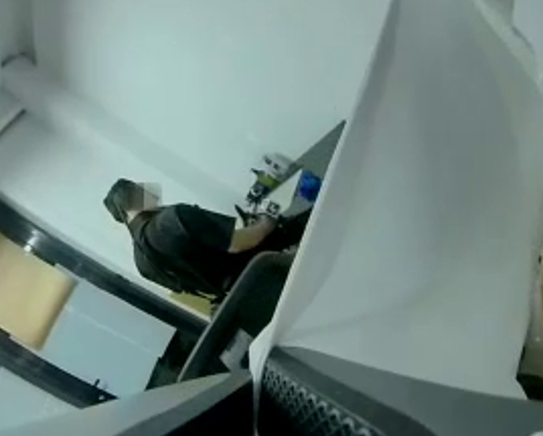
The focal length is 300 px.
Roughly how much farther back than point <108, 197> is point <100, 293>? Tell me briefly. 0.85 m farther.
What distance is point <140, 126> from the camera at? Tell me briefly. Estimated at 1.93 m.
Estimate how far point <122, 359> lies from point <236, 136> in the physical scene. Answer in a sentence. The distance is about 1.78 m.
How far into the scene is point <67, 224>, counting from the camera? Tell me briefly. Approximately 1.82 m.
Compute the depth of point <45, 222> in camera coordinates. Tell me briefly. Looks like 1.76 m.
